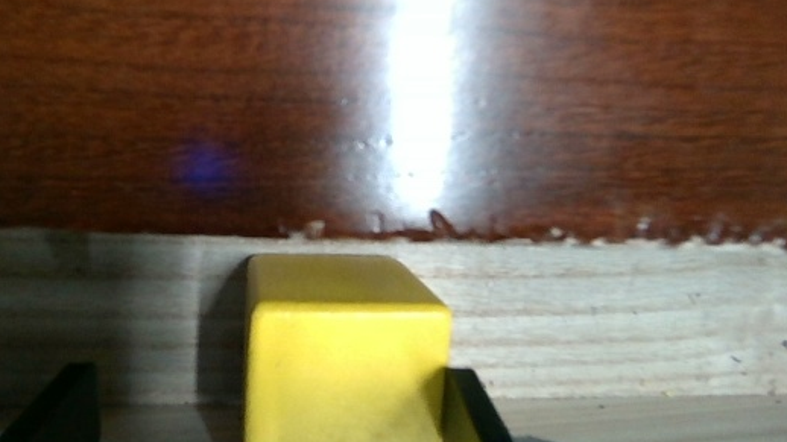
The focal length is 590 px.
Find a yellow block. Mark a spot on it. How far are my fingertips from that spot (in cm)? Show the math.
Where the fingertips would meet: at (276, 381), depth ≈ 16.4 cm
Yellow block: at (347, 331), depth ≈ 14.1 cm
Forward = object depth − fingertip depth = 14.1 − 16.4 = -2.3 cm
Right of the fingertips ≈ 1.8 cm
Down from the fingertips ≈ -2.0 cm
Distance = √(forward² + right² + down²) = √((-2.3)² + 1.8² + (-2.0)²) = 3.5 cm
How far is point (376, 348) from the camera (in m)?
0.143
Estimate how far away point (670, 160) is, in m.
0.105
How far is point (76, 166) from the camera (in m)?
0.092
